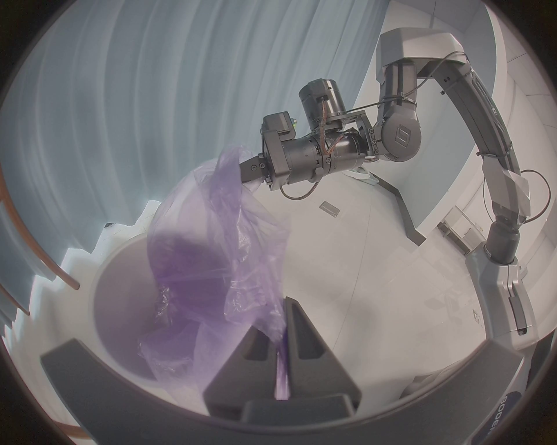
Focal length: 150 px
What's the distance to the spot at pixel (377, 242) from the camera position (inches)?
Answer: 30.4 inches
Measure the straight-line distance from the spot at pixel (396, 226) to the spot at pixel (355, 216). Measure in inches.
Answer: 18.2 inches
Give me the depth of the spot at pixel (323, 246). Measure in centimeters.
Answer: 63.2 centimeters
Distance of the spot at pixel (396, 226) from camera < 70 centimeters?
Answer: no
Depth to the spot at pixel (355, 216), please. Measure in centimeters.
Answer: 92.6 centimeters
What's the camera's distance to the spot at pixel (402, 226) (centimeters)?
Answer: 106.0 centimeters
